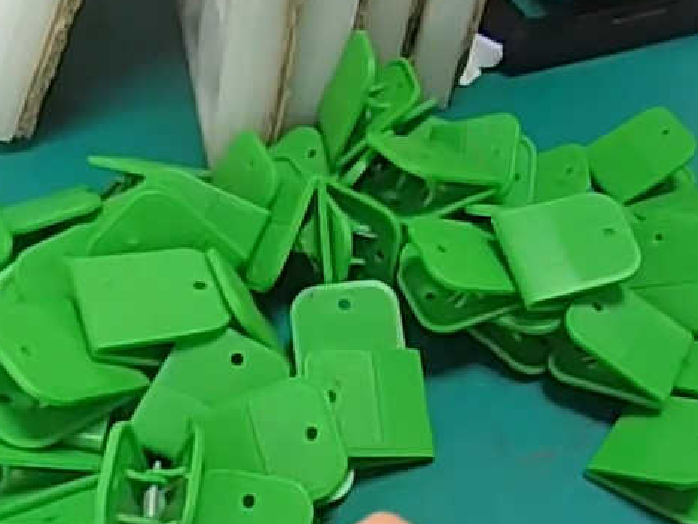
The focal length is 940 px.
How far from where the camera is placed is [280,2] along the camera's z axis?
45.3 cm

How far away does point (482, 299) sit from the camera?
1.315ft

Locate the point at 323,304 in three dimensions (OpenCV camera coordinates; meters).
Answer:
(-0.010, 0.019, 0.415)

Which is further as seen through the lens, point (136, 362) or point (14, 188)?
point (14, 188)

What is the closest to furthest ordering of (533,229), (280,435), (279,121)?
(280,435), (533,229), (279,121)

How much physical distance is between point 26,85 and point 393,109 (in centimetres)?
18.9

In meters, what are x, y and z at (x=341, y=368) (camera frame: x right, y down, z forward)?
(-0.002, 0.043, 0.381)

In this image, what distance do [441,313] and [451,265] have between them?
23 mm

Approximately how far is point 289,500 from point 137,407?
72 mm

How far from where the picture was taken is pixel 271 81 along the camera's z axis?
48.0cm

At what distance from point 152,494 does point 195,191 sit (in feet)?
0.48

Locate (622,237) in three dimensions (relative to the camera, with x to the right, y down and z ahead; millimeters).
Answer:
(117, -11, 394)

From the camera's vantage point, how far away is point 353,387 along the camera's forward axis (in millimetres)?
378

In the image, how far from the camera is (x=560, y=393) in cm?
40.4

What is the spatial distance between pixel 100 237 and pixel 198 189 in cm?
5.0

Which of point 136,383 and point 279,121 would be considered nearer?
point 136,383

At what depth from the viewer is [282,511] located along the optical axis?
34.5 centimetres

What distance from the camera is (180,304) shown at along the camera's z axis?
0.39 metres

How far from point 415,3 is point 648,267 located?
192 mm

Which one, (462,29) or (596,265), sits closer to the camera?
(596,265)

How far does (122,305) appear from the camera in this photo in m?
0.38

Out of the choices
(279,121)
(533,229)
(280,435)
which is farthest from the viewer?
(279,121)

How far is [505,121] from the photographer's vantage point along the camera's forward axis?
460 millimetres
